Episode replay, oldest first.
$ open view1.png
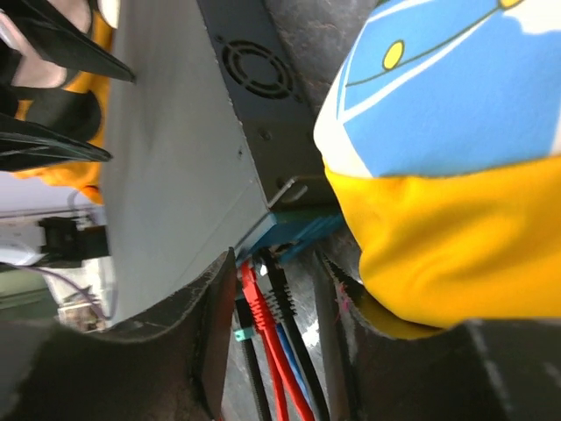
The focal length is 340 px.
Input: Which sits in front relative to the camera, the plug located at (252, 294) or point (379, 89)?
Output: point (379, 89)
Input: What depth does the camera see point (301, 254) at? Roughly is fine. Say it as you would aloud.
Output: twenty centimetres
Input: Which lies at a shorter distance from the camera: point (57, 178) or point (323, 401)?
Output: point (323, 401)
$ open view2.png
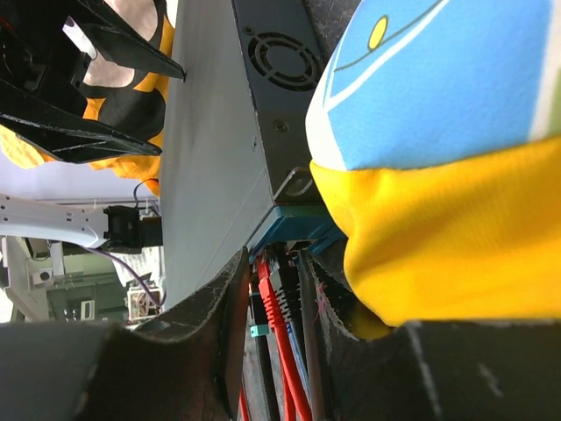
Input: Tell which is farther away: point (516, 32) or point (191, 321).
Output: point (191, 321)
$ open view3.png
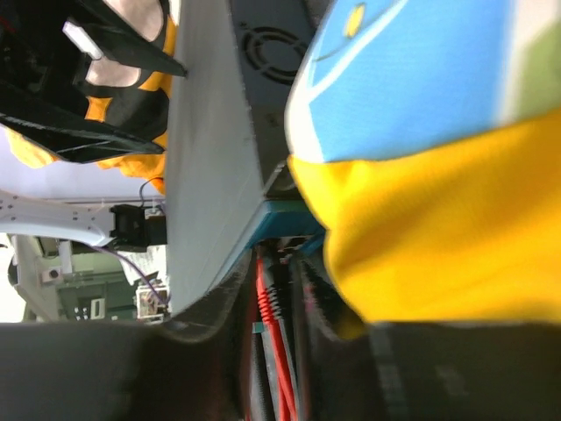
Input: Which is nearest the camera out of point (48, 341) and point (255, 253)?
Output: point (48, 341)
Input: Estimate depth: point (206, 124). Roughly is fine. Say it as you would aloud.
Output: twenty-two centimetres
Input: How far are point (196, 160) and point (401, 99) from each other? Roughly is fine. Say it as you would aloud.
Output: twenty-three centimetres
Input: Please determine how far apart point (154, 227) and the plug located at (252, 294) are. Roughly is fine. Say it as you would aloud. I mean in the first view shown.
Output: fourteen centimetres
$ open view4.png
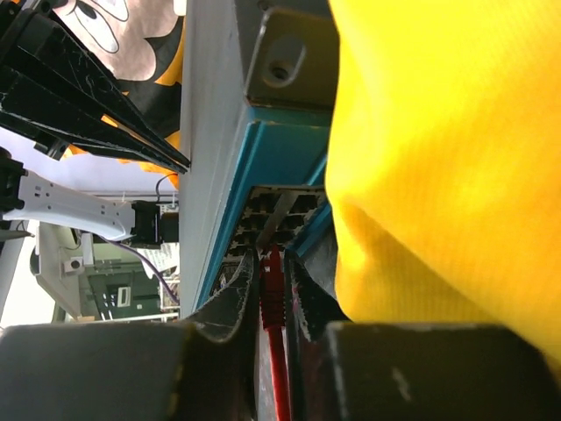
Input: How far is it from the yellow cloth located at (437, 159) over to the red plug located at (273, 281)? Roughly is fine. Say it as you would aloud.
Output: nine centimetres
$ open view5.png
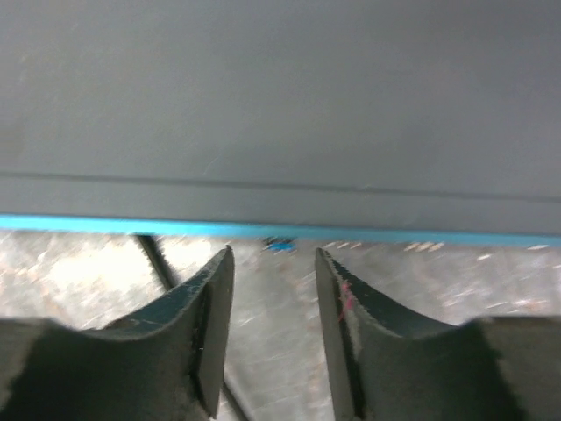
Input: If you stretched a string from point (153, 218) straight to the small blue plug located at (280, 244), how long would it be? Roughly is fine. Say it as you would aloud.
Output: five centimetres
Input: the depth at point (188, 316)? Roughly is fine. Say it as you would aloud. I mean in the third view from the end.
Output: eight centimetres
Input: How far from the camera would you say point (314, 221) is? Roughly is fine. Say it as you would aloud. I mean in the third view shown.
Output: thirteen centimetres
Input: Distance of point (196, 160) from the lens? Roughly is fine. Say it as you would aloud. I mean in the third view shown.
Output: twenty-six centimetres
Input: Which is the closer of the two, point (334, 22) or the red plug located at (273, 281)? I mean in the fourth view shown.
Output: point (334, 22)
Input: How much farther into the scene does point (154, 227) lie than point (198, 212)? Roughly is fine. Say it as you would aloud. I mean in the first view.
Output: nine centimetres
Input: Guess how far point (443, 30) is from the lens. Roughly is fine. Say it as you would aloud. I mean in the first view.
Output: six centimetres
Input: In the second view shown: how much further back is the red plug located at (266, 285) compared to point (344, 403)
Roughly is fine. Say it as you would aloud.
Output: ten centimetres
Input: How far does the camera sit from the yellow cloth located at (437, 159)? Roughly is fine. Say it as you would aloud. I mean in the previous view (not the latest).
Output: five centimetres
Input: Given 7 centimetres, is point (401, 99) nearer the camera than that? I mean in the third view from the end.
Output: yes
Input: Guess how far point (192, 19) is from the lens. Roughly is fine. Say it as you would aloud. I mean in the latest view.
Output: thirteen centimetres
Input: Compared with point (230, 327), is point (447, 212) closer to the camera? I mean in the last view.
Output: yes
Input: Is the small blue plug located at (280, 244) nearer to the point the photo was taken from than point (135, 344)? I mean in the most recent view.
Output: no
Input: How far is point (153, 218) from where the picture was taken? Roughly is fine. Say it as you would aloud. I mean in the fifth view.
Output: fourteen centimetres
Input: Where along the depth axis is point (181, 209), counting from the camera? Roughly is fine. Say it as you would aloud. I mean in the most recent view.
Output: fourteen centimetres
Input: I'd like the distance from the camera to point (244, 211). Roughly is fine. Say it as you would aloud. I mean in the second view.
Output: fifteen centimetres
